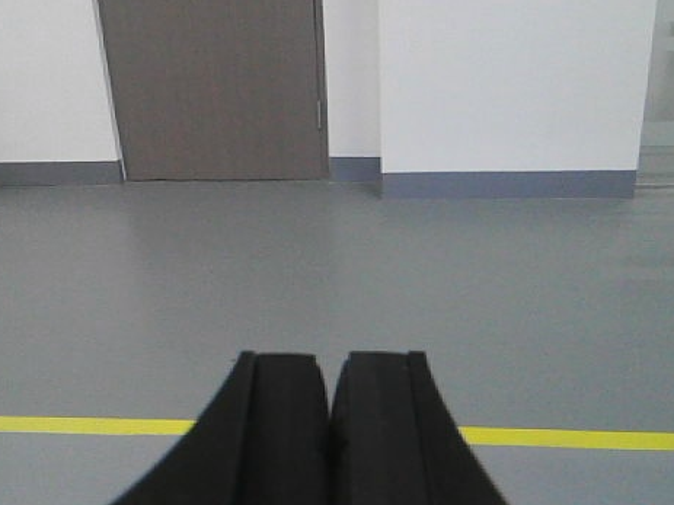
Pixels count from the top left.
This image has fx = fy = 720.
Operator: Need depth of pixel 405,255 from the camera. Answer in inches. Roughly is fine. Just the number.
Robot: 92
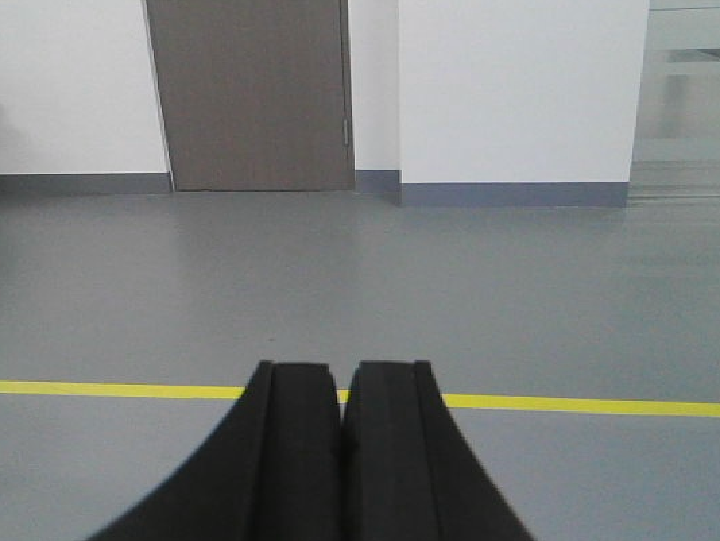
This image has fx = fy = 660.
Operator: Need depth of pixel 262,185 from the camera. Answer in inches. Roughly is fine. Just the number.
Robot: 128
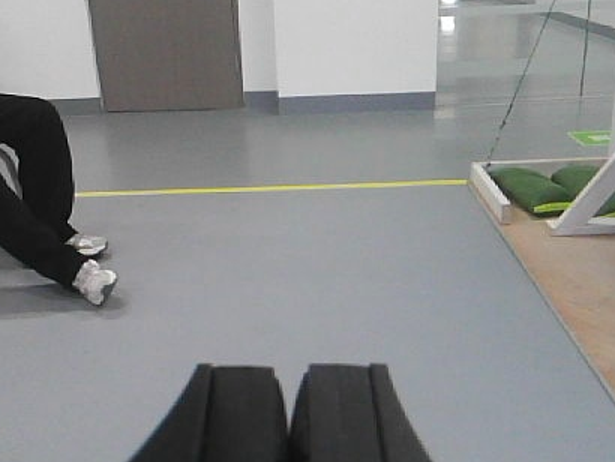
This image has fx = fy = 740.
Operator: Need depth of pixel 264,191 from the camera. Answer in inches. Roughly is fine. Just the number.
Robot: 124
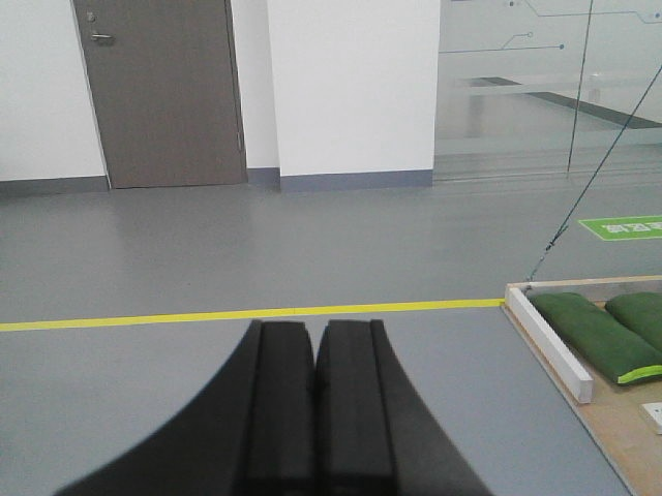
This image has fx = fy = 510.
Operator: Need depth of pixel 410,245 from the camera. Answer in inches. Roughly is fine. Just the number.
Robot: 93
